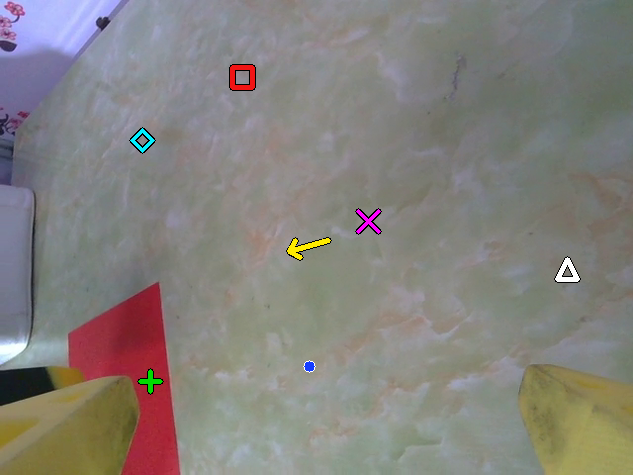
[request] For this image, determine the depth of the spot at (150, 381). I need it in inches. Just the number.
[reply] 13.4
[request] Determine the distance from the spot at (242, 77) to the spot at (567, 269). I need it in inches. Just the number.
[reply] 10.6
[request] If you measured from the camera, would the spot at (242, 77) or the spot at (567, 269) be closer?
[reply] spot at (567, 269)
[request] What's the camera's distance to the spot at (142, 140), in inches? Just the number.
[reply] 15.9
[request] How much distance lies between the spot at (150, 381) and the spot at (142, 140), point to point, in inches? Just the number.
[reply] 9.5
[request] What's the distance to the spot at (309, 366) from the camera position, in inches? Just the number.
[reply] 9.5
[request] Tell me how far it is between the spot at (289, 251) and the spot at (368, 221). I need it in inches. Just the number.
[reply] 2.5
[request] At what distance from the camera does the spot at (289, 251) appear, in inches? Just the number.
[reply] 10.3
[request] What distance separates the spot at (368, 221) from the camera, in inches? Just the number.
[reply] 9.0
